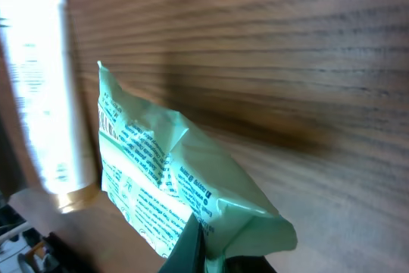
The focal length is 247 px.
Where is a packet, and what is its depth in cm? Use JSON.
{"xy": [170, 178], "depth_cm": 9.5}
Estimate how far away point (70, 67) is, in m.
0.23
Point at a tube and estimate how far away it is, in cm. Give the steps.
Pixel: (41, 98)
Edges: (17, 101), (76, 85)
Size in pixels = sqrt((76 - 17)^2 + (101 - 85)^2) = 61 px
Real size ≈ 5.9 cm
Distance = focal length * real size / size in pixels = 247 * 5.9 / 61 = 23.9 cm
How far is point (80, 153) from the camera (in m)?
0.25
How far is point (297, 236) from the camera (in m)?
0.16
